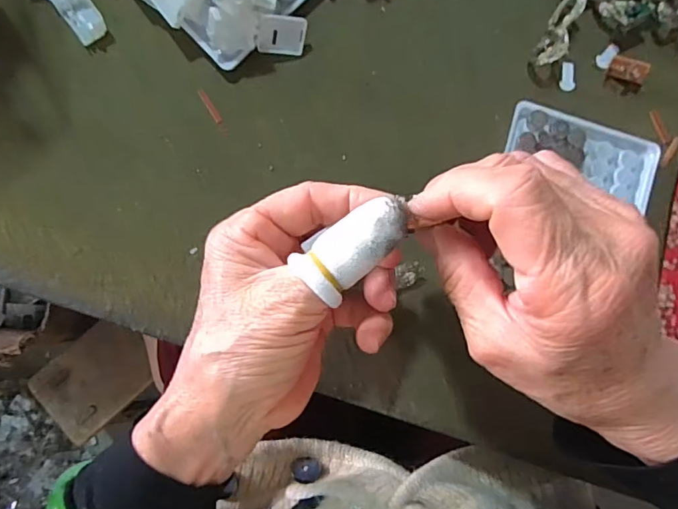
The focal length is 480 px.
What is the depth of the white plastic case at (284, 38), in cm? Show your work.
Endpoints: (256, 36), (305, 36)
Physical size ~ 2.9 cm
Size in pixels = 305 - 256 = 49 px
Distance = focal length * physical size / size in pixels = 480 * 2.9 / 49 = 28.4 cm
